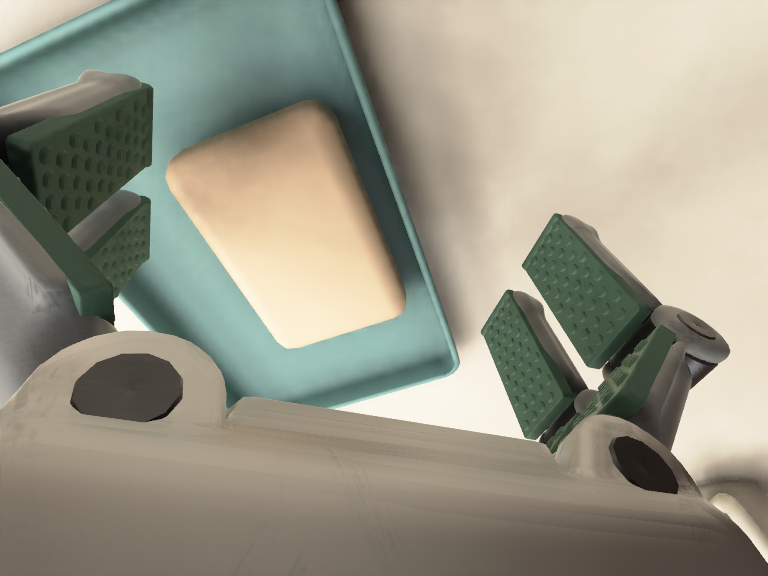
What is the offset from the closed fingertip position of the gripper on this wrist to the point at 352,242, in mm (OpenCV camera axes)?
(-1, 0, 22)

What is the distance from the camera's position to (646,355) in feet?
0.245

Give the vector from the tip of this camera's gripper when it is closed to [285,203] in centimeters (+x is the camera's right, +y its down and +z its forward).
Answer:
(-2.3, -1.2, 1.2)

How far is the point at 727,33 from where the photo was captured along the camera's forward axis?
0.142m

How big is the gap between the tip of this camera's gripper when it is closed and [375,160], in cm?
4.2

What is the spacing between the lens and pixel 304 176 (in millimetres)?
135

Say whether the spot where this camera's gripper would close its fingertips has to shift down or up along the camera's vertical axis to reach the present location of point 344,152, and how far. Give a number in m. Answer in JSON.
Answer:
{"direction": "up", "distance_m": 0.027}

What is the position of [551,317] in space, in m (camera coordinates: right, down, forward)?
(0.085, 0.015, 0.213)

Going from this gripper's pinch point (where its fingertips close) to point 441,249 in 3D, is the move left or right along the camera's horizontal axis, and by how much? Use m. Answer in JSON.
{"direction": "right", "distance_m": 0.035}

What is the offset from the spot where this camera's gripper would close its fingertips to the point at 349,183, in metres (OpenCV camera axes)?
(-0.002, -0.018, 0.012)

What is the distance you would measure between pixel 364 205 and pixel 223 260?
5.5cm

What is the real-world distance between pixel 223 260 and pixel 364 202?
5.5cm

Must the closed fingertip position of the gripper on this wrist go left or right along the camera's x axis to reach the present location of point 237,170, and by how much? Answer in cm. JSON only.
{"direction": "left", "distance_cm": 3.6}

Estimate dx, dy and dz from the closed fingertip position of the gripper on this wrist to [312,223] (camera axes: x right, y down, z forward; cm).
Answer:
(-1.5, -0.6, 1.7)

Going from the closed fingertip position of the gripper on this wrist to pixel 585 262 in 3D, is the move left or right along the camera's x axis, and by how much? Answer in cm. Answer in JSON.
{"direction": "right", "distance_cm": 6.3}

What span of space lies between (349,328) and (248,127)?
0.277 ft

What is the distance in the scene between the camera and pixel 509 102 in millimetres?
150

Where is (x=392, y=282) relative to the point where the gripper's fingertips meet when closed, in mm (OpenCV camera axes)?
(13, 14, 37)

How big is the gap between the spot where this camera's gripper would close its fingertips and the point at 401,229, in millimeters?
49

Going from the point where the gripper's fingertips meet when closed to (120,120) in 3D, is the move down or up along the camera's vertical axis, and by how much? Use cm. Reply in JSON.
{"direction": "up", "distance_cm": 1.8}
